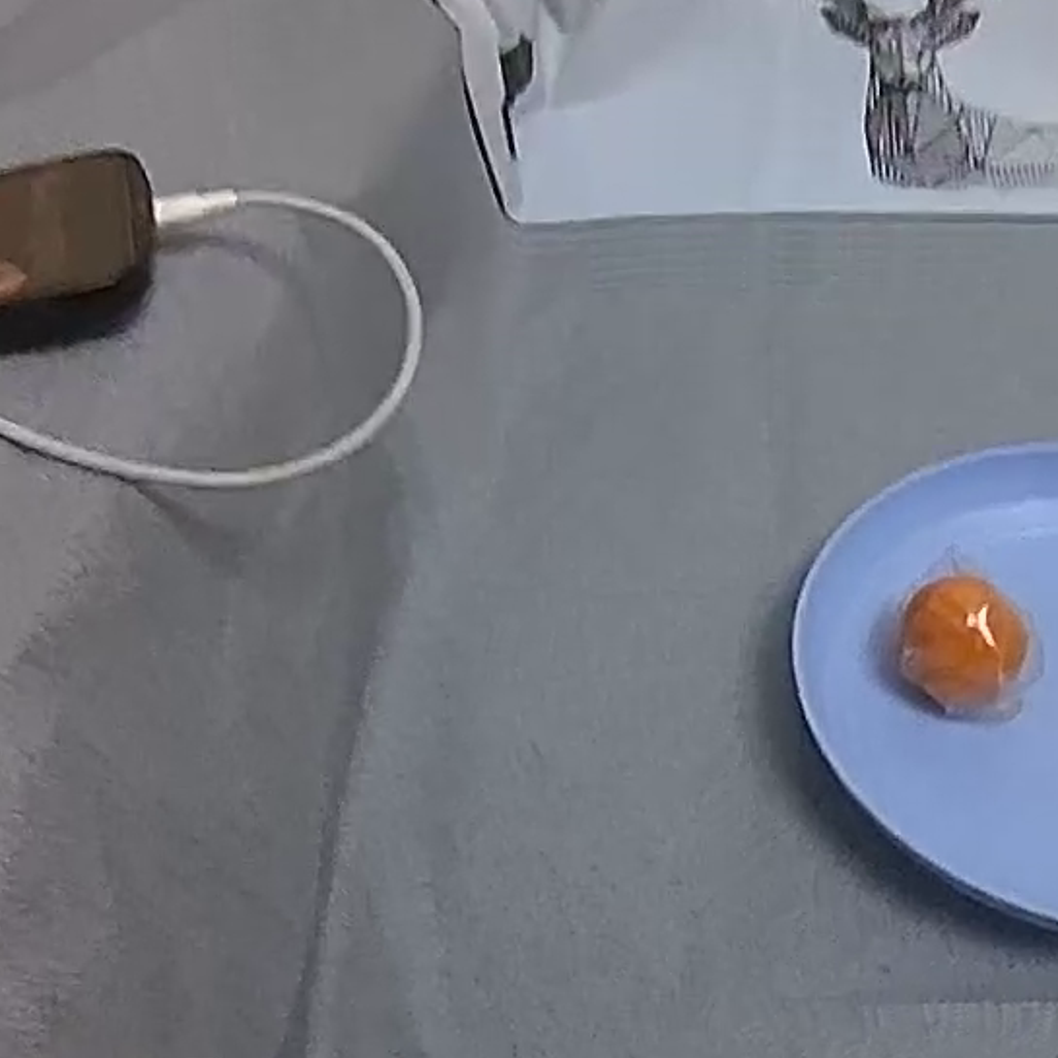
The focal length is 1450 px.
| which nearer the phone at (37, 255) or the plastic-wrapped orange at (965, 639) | The phone. |
